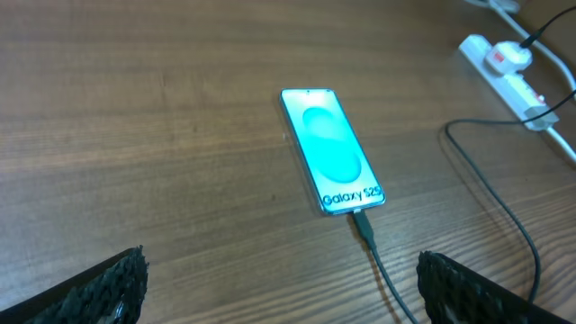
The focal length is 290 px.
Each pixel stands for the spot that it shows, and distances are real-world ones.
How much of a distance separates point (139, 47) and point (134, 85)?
2.23 inches

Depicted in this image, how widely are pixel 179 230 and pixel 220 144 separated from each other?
0.087m

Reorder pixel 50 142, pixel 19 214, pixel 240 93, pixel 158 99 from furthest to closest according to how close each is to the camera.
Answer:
pixel 240 93, pixel 158 99, pixel 50 142, pixel 19 214

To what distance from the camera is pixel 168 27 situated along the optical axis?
33.0cm

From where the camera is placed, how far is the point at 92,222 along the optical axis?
19.9cm

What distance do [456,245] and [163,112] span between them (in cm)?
31.2

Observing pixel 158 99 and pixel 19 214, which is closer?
pixel 19 214

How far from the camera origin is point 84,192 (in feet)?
0.680

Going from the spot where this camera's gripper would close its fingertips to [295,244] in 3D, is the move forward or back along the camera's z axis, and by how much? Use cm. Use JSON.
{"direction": "forward", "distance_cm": 14.1}

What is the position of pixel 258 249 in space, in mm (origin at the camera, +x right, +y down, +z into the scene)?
(-23, 67, 225)

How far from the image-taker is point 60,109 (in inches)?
9.29

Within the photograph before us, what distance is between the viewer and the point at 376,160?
0.318m

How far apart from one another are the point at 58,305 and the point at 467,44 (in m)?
0.662

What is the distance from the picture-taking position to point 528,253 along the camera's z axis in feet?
1.036

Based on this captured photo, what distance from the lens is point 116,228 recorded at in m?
0.202

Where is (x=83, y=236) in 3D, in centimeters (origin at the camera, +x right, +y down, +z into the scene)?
(-13.7, 4.9, 19.2)

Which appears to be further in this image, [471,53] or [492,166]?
[471,53]

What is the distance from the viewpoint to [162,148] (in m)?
0.245

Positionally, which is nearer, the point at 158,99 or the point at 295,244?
the point at 295,244

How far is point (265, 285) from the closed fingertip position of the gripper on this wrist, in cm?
13.0

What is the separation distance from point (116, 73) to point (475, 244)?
394 millimetres

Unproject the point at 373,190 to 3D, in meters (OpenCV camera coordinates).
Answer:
(0.081, 0.026, 0.281)

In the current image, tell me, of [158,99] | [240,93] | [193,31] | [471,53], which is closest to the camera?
[158,99]

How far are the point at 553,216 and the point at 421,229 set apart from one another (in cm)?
21.8

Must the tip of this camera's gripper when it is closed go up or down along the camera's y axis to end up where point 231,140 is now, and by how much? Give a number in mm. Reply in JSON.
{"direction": "up", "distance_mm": 54}

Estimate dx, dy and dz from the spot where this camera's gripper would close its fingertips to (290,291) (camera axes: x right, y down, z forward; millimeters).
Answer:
(2, 61, 120)

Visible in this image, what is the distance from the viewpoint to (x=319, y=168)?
277 millimetres
